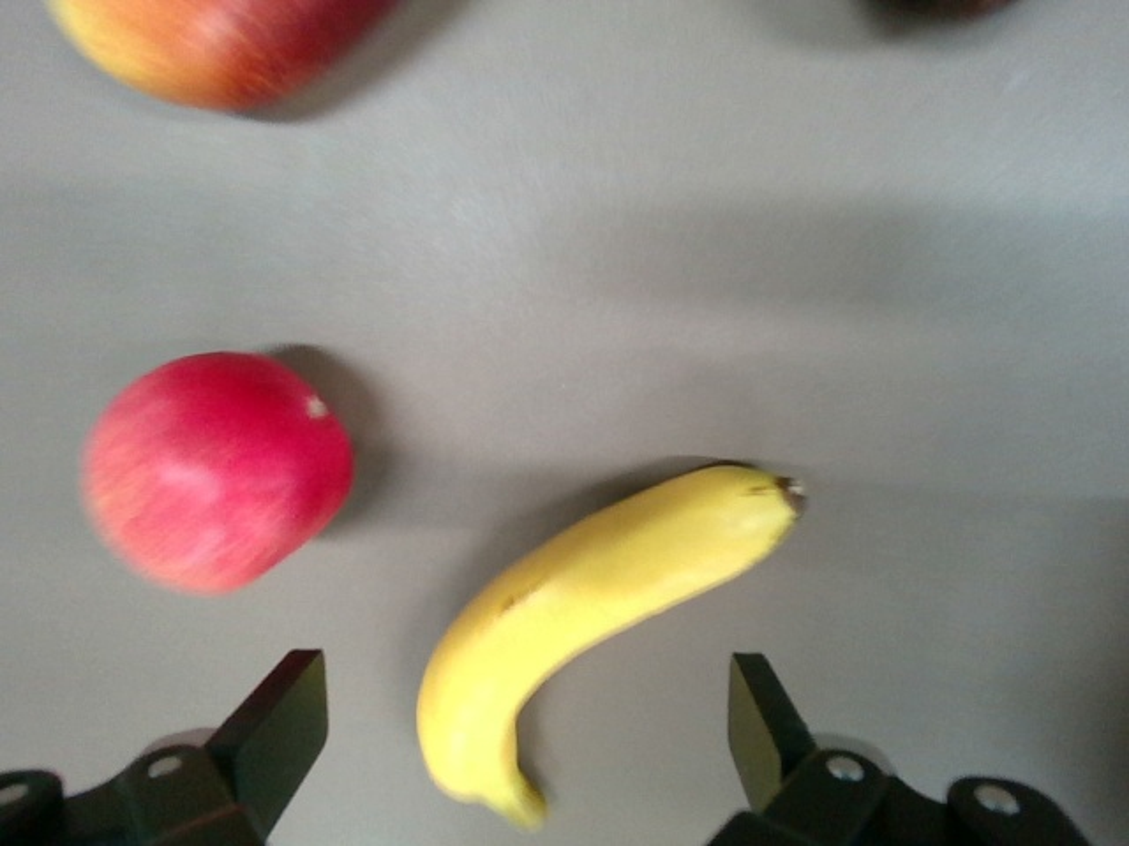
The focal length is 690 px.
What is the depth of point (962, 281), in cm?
22.5
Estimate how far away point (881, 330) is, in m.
0.233
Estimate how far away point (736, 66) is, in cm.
21.3
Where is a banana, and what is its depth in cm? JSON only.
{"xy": [695, 529], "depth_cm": 22.8}
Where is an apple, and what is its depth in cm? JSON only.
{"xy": [217, 462], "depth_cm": 19.9}
